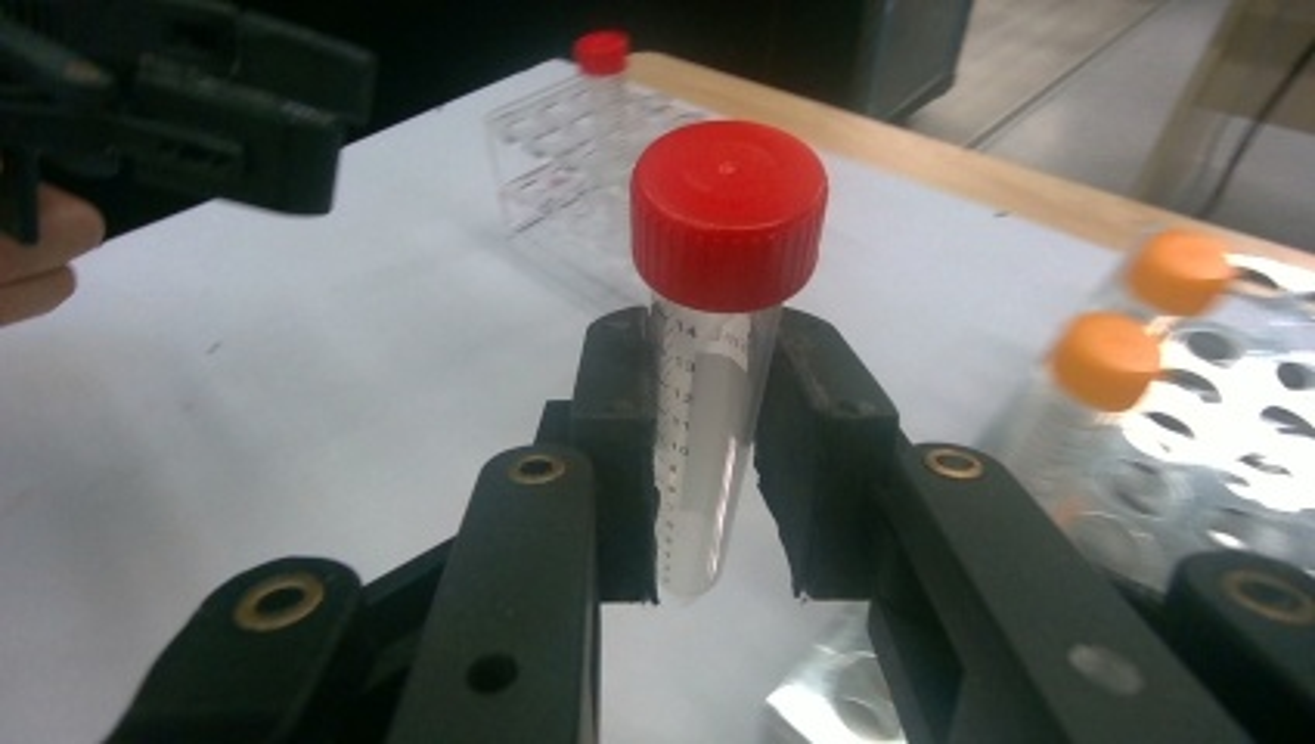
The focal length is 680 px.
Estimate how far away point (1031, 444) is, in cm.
16.0
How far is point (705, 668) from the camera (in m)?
0.22
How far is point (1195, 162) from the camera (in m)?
1.30
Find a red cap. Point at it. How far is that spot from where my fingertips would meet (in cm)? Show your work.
Where the fingertips would meet: pixel (710, 411), depth ≈ 11.2 cm
Red cap: pixel (727, 187), depth ≈ 6.2 cm
Forward = object depth - fingertip depth = 6.2 - 11.2 = -5.0 cm
Right of the fingertips ≈ -0.2 cm
Down from the fingertips ≈ -2.3 cm
Distance = √(forward² + right² + down²) = √((-5.0)² + (-0.2)² + (-2.3)²) = 5.5 cm
